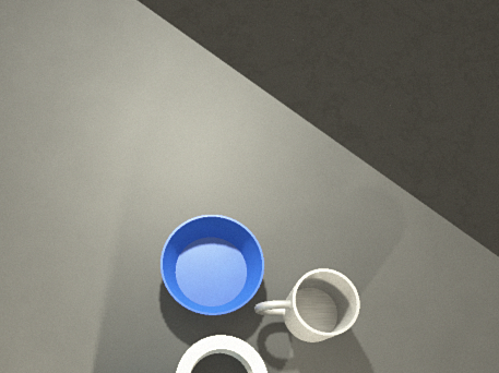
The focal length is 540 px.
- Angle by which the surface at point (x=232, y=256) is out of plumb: 90 deg
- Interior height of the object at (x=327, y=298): 77 mm
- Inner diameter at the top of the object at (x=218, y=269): 123 mm
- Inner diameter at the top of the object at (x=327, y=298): 70 mm
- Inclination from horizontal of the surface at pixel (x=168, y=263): 69 deg
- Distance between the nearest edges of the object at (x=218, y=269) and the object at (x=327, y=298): 10 mm
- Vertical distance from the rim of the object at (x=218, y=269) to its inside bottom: 39 mm
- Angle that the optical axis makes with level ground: 66 deg
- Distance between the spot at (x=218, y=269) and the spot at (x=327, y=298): 144 mm
